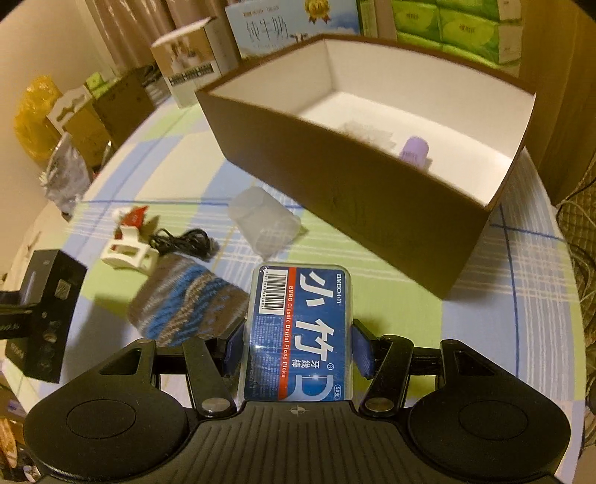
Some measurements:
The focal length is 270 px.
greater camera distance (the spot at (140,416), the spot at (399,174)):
the spot at (399,174)
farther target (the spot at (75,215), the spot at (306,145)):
the spot at (75,215)
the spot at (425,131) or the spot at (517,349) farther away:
the spot at (425,131)
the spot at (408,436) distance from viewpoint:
1.8 inches
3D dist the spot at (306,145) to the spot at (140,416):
8.0 inches
